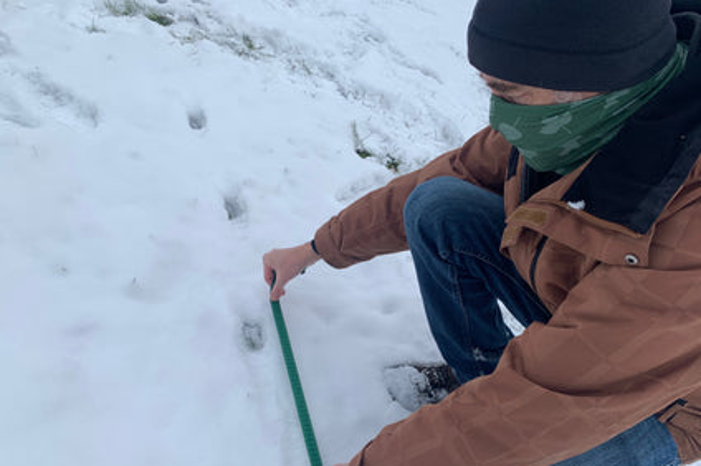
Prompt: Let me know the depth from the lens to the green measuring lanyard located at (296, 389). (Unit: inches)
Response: 54.5in

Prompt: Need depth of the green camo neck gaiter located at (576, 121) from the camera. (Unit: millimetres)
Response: 981mm

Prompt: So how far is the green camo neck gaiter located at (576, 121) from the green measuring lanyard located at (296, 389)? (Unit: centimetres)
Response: 71.1cm

